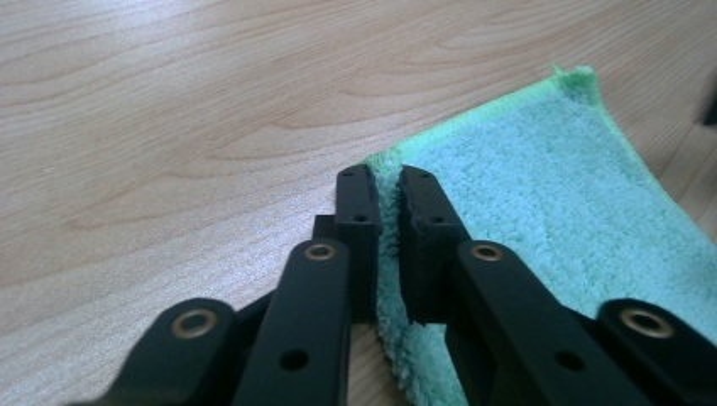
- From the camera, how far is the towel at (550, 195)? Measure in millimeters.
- Approximately 120 millimeters
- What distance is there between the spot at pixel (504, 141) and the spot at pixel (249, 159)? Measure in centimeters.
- Approximately 8.7 centimeters
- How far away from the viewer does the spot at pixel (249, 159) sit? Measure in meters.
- Approximately 0.115 meters
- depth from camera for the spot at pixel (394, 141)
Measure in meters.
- Approximately 0.130 meters
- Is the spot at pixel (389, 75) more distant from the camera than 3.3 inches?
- Yes
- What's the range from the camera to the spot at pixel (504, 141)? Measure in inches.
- Approximately 5.1 inches
